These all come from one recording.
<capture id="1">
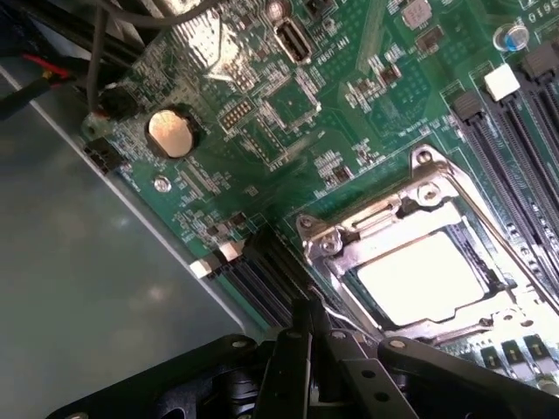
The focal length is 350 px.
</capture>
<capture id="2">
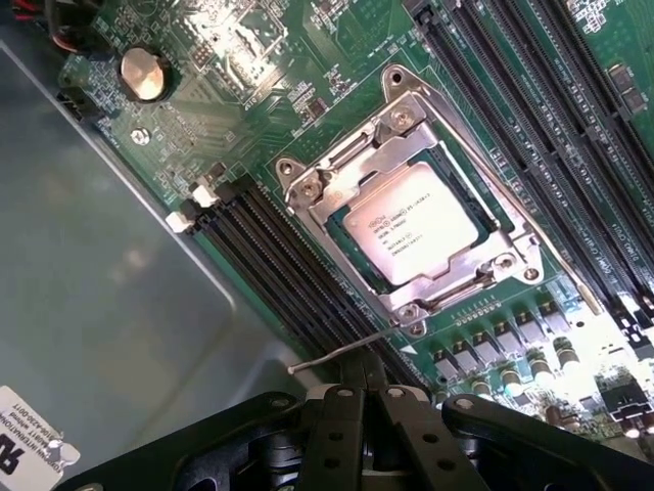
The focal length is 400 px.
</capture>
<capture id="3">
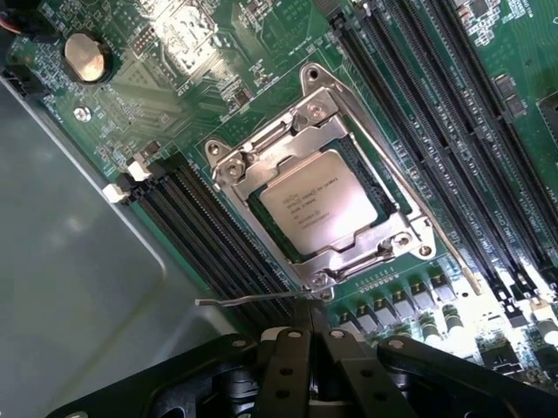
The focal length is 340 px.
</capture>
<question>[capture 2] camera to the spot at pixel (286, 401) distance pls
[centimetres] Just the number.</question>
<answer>10.3</answer>
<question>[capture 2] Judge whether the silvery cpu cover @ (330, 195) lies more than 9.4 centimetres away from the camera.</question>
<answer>yes</answer>
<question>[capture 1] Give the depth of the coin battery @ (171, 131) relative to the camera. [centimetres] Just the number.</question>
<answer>14.2</answer>
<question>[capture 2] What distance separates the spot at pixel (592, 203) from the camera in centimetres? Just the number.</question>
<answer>14.1</answer>
